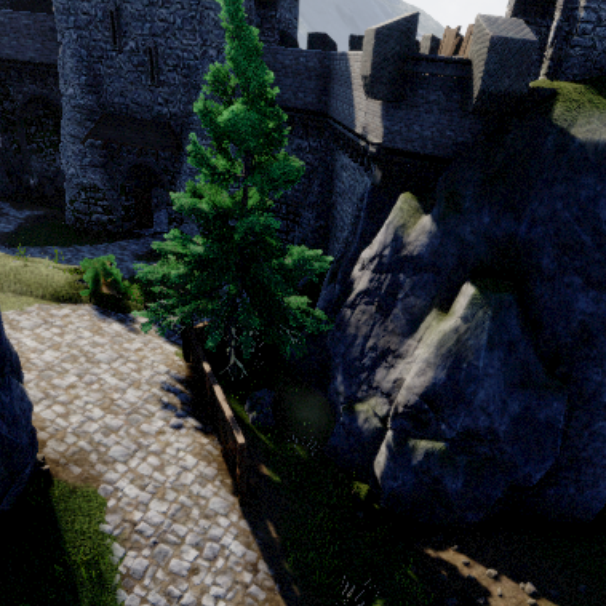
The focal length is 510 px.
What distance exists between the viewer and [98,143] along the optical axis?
103 ft

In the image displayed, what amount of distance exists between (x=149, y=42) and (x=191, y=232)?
9.40 m

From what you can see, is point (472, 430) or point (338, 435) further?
point (338, 435)

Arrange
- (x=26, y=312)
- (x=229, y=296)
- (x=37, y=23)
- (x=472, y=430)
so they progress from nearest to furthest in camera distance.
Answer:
(x=472, y=430) < (x=229, y=296) < (x=26, y=312) < (x=37, y=23)

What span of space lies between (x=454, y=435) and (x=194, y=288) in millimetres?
7822

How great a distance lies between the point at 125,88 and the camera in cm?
2993

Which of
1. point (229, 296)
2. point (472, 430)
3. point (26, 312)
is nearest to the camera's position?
point (472, 430)

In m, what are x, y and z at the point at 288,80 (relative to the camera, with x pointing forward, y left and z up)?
(27.44, 0.60, 10.90)

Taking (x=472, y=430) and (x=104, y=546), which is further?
(x=472, y=430)

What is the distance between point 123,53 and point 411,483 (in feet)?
87.8

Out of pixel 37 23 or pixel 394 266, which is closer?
pixel 394 266

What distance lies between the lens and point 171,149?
29.0 m

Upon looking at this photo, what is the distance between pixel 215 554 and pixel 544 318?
10.1 meters

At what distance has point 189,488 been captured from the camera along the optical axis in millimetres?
12069

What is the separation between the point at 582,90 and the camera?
567 inches

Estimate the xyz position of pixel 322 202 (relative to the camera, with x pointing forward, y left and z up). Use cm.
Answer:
(2764, -110, 507)

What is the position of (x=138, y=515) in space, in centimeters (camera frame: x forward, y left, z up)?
(1126, 369, -484)

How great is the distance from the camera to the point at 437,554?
1215cm

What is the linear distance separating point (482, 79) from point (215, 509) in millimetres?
12836

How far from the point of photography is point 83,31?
29725mm

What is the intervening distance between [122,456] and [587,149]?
14129 mm

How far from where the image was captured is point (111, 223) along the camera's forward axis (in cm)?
3291

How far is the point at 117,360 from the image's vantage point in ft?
51.6
